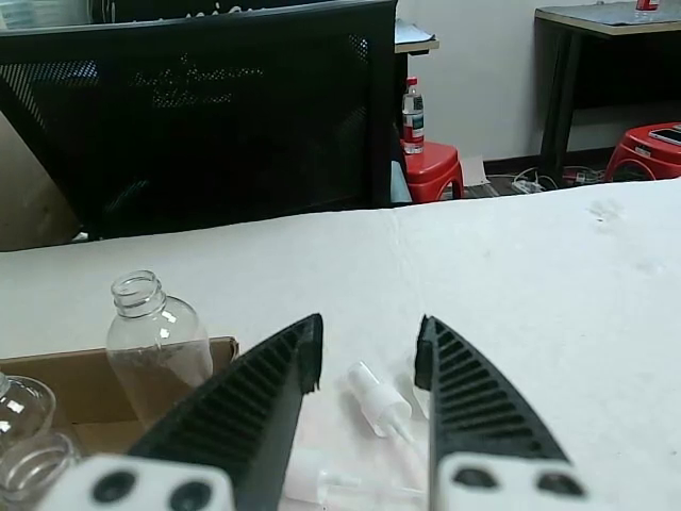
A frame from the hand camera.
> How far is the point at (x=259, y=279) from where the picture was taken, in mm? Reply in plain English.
The point at (x=259, y=279) lies at roughly 393mm from the camera.
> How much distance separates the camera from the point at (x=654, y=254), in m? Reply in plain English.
The point at (x=654, y=254) sits 0.364m from the camera.
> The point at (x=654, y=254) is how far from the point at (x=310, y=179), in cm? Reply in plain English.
Straight-line distance, the point at (x=310, y=179) to the point at (x=654, y=254): 36.9cm.
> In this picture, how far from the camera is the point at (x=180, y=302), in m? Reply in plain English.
The camera is separated from the point at (x=180, y=302) by 0.220m.
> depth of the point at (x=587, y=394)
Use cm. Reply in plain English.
The estimated depth of the point at (x=587, y=394) from the camera is 26.5cm.
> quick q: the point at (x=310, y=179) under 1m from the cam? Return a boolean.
True
